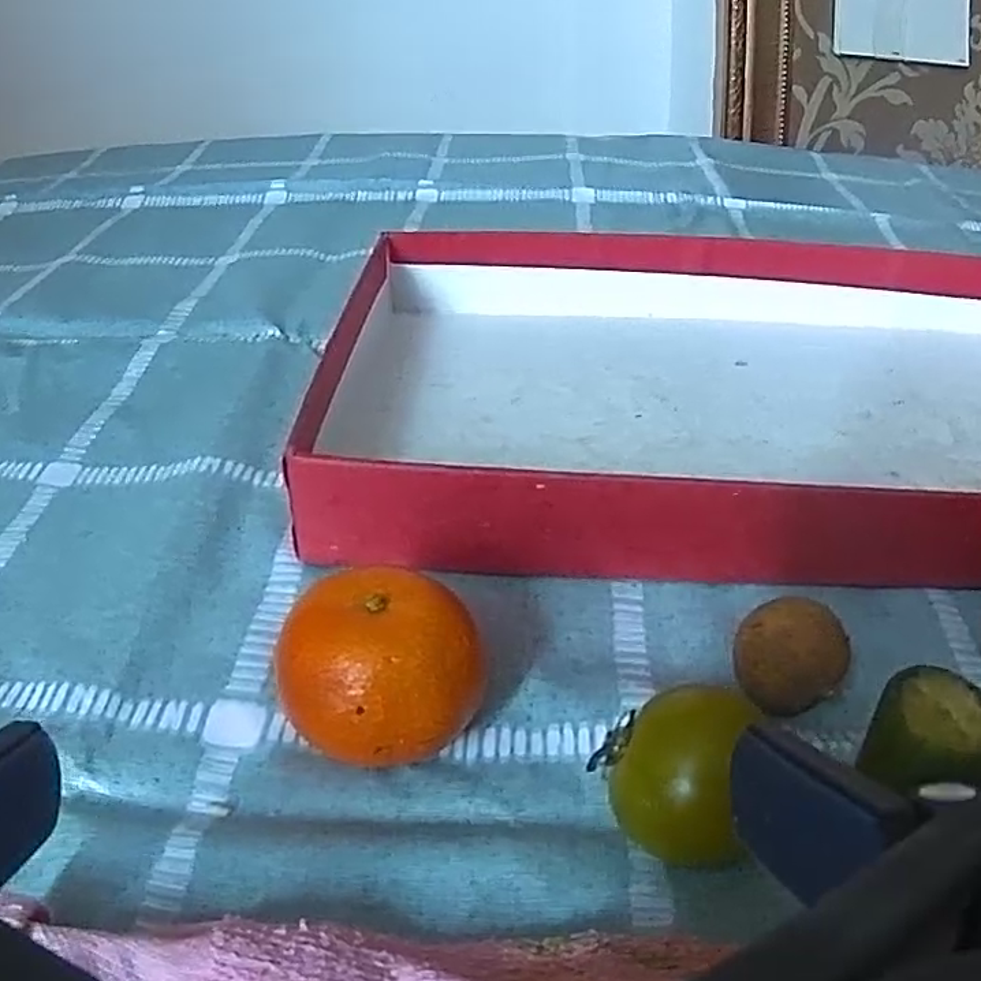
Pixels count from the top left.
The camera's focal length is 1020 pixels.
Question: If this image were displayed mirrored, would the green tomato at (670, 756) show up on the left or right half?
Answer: Left.

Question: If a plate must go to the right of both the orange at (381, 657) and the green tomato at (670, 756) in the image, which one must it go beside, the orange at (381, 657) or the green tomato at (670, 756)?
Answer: The green tomato.

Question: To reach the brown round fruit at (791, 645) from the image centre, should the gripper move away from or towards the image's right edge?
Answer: Towards.

